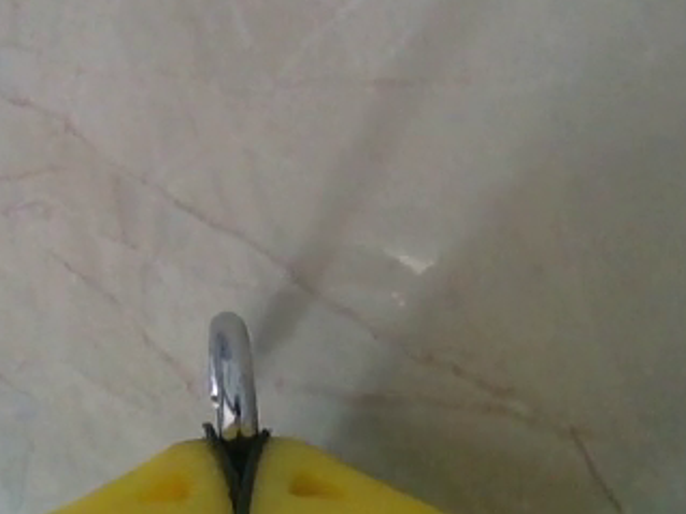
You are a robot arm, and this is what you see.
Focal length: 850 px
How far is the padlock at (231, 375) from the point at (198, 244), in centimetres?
approximately 2 cm
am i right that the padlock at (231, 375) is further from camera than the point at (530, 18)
yes
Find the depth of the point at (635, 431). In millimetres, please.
approximately 83 mm
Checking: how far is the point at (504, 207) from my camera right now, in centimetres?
approximately 8 cm
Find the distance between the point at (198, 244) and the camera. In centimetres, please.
approximately 11 cm
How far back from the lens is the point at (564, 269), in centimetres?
approximately 8 cm
